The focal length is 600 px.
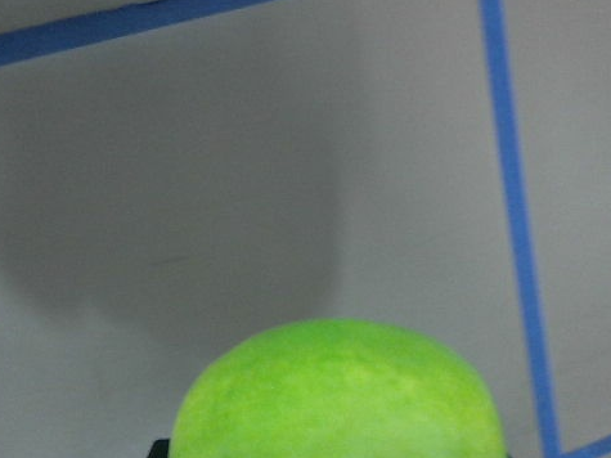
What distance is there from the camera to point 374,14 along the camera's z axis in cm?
22.7

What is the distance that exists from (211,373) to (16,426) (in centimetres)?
12.1

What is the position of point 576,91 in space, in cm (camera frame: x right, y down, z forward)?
(11.4, -5.7, 25.8)

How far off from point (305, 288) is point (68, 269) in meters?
0.089

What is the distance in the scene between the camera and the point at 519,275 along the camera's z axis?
0.869ft

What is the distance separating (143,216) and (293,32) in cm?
8.6

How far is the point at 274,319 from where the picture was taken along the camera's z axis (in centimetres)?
23.5

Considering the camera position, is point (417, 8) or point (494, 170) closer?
point (417, 8)

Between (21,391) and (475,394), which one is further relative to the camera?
(21,391)

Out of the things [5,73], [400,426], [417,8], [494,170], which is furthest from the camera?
[494,170]

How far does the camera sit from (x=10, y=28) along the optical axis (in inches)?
7.57

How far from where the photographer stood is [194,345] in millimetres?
227

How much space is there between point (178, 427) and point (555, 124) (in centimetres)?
20.5

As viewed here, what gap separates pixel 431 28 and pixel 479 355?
139 millimetres

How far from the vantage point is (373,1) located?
0.743 feet

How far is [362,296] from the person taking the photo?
9.62 inches

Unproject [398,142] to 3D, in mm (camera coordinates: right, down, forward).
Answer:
(36, -34, 238)

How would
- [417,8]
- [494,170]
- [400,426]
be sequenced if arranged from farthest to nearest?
1. [494,170]
2. [417,8]
3. [400,426]

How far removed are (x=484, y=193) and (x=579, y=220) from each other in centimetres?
5.0

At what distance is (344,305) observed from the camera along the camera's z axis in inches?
9.55

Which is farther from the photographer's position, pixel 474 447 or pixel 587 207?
pixel 587 207

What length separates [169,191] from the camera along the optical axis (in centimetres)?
21.5

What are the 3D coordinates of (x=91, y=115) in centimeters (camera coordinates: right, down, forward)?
(-7.4, -3.9, 20.3)
